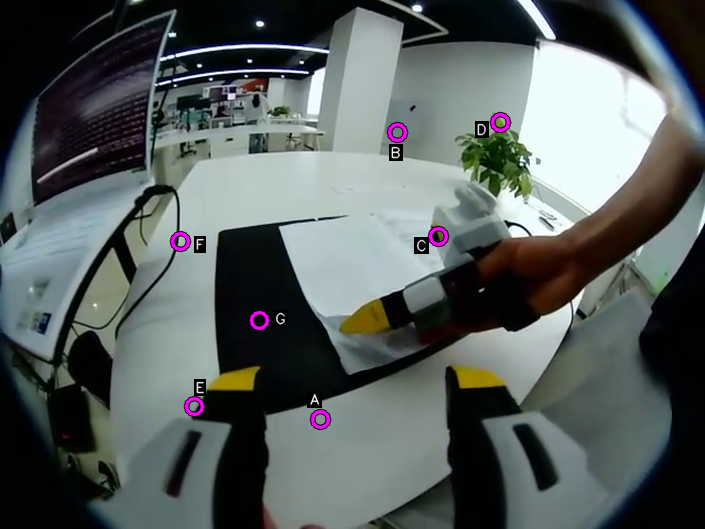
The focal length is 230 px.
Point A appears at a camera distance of 16.1 centimetres.
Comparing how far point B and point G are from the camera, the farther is point B.
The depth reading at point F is 32.1 centimetres.
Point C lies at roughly 23.1 centimetres from the camera.
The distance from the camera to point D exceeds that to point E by 60.8 centimetres.
